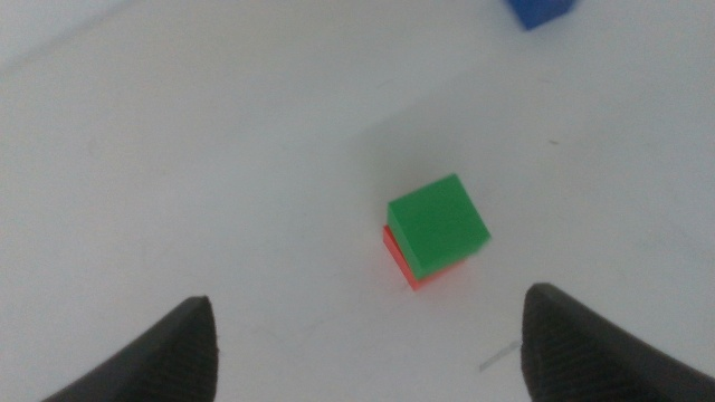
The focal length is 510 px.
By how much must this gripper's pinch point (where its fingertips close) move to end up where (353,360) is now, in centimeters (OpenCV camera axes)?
(-0.7, 9.1, 26.9)

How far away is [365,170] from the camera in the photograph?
44.0 centimetres

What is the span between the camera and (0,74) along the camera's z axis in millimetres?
488

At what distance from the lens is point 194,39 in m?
0.497

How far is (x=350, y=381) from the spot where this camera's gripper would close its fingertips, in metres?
0.284

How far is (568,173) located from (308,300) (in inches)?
9.47

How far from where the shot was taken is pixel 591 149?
433 millimetres

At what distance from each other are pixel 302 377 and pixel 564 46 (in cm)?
37.2

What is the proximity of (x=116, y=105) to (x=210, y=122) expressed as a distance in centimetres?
9.1

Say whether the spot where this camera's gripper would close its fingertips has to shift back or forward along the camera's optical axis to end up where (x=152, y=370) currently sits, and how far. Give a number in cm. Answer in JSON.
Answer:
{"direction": "back", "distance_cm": 3.2}

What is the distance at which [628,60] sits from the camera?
459 mm

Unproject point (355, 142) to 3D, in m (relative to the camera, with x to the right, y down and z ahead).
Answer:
(-0.001, -0.053, 0.451)

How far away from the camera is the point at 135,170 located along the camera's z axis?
0.448 meters

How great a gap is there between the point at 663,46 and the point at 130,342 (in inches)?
20.65

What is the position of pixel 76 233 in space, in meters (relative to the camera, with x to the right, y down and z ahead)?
(-0.237, 0.028, 0.431)

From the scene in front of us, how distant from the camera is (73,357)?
1.304 feet

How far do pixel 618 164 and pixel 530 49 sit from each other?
0.433ft

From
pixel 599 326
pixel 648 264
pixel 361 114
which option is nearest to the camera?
pixel 599 326

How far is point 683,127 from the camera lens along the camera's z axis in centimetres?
43.3

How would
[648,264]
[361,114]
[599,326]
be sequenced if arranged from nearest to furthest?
[599,326] < [648,264] < [361,114]

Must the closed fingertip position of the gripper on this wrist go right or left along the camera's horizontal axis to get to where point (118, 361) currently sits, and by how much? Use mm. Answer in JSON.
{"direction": "left", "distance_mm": 46}

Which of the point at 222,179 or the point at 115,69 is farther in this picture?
the point at 115,69

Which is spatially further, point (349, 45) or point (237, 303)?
point (349, 45)

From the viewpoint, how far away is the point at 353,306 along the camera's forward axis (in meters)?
0.401

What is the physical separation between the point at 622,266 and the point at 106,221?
0.425m

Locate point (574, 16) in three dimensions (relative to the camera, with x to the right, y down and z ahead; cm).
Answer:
(20.5, -17.4, 47.9)

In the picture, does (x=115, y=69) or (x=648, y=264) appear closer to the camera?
(x=648, y=264)
